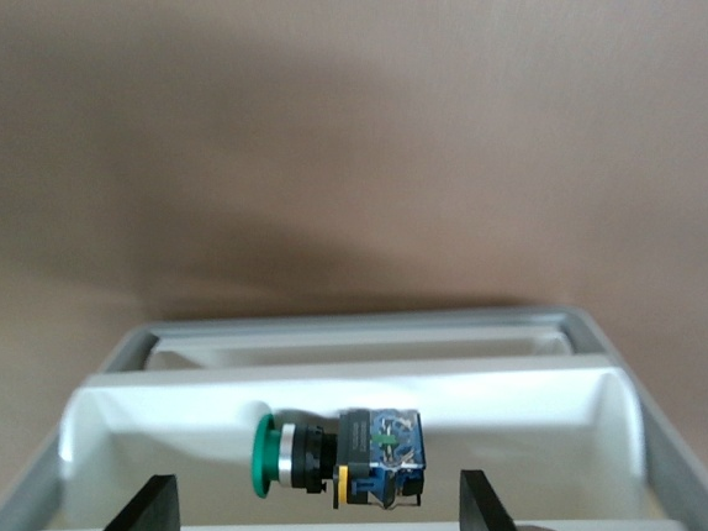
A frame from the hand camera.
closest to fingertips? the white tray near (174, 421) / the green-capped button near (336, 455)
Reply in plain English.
Out of the white tray near (174, 421) and the green-capped button near (336, 455), the TCP is closer to the green-capped button.
